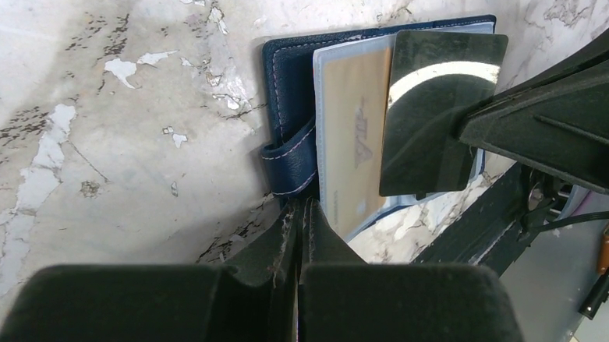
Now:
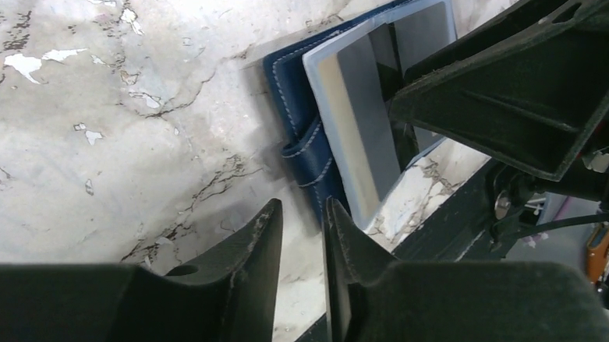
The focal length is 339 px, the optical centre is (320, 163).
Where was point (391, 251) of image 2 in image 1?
[431, 242]
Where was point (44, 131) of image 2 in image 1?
[137, 135]
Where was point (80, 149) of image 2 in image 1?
[168, 152]
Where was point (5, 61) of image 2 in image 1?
[105, 66]
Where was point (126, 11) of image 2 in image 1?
[214, 10]
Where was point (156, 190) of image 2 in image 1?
[232, 190]
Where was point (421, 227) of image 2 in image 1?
[459, 218]
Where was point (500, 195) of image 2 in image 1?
[534, 186]
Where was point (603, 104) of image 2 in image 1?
out of view
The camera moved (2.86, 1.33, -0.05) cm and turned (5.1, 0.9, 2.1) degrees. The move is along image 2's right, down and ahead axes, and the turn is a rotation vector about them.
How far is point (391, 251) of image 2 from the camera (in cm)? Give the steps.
Same point in image 1: (431, 242)
Lens distortion: small
Without the rotation = (431, 242) rotated by (-5.1, -0.9, -2.1) degrees = (431, 270)
Shift in x = 431 - 391 = 40 px
Pixels from centre = 431 - 320 = 111 px
Depth = (focal length × move right - pixels from centre × move ahead) / shift = (339 × 2.86 - 111 × (-0.05)) / 40 = (969.54 - (-5.55)) / 40 = 975.09 / 40 = 24.4 cm
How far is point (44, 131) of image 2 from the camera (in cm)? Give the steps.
Same point in image 1: (137, 135)
Lens distortion: small
Without the rotation = (137, 135) rotated by (-5.1, -0.9, -2.1) degrees = (130, 172)
Shift in x = 130 - 44 = 86 px
Pixels from centre = 130 - 320 = -190 px
Depth = (focal length × move right - pixels from centre × move ahead) / shift = (339 × 2.86 - (-190) × (-0.05)) / 86 = (969.54 - 9.5) / 86 = 960.04 / 86 = 11.2 cm
